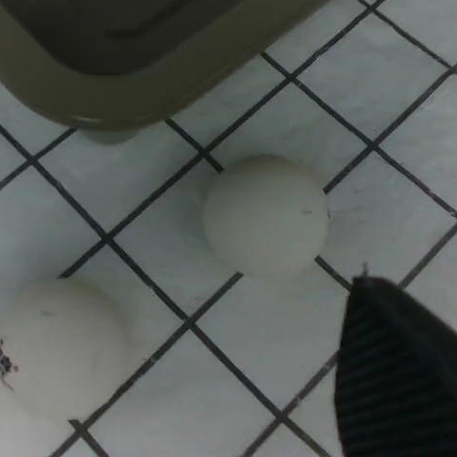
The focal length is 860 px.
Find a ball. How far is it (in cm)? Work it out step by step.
Location: (267, 205)
Edges: (205, 206), (327, 226)
Size in pixels = √((327 − 205)² + (226 − 206)²) = 124 px
Physical size ≈ 4.0 cm
Distance from the camera = focal length × physical size ÷ size in pixels = 860 × 4.0 ÷ 124 = 27.7 cm
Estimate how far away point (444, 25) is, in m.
0.361
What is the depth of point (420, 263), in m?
0.304
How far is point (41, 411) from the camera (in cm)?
26.4
